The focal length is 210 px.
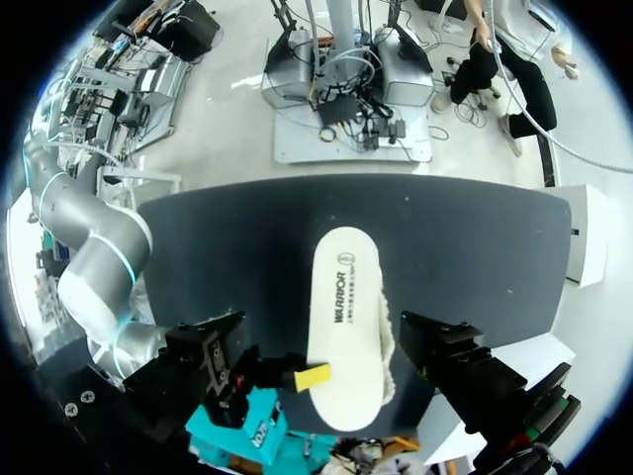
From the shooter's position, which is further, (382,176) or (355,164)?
(355,164)

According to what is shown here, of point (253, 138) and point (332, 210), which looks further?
point (253, 138)

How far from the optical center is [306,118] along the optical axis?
36.61 inches

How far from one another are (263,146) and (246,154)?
4.46 inches

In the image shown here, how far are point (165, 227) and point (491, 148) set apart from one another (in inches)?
61.44

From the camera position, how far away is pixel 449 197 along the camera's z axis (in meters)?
0.298

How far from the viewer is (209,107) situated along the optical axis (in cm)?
108.2

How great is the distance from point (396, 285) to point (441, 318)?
11.9 cm

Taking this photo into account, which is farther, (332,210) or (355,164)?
(355,164)

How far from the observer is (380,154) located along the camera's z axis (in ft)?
2.970

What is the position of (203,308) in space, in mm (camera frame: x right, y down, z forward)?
(-277, 149, 410)

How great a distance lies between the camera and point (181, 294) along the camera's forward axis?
1.372 ft

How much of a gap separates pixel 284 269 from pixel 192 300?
0.263m

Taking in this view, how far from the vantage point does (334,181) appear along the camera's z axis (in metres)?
0.327

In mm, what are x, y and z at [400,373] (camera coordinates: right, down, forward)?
(162, 272, 357)

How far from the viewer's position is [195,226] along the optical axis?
38.4cm

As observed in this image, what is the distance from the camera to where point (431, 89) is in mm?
640

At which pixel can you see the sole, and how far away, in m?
(347,317), 0.198 m
